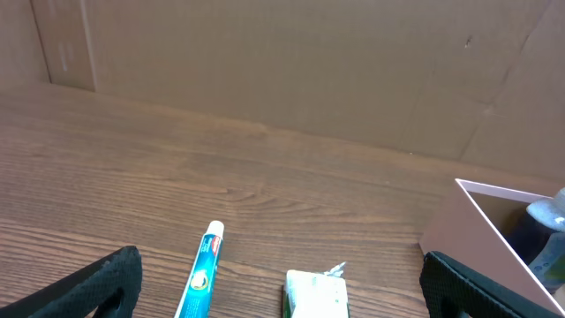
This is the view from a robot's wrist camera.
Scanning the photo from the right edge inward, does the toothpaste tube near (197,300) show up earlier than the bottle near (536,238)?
No
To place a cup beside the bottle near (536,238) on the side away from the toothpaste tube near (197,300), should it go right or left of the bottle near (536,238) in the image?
Right
